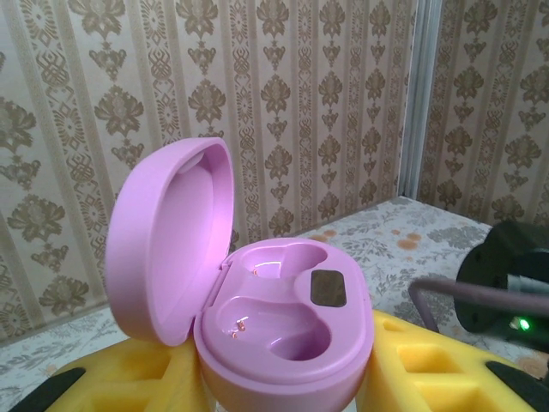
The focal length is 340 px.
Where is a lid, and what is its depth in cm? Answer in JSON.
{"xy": [167, 249], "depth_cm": 8.0}
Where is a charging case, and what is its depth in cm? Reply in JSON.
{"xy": [287, 382], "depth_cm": 5.8}
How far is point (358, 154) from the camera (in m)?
0.826
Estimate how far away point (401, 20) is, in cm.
76.7
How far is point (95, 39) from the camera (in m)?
0.454
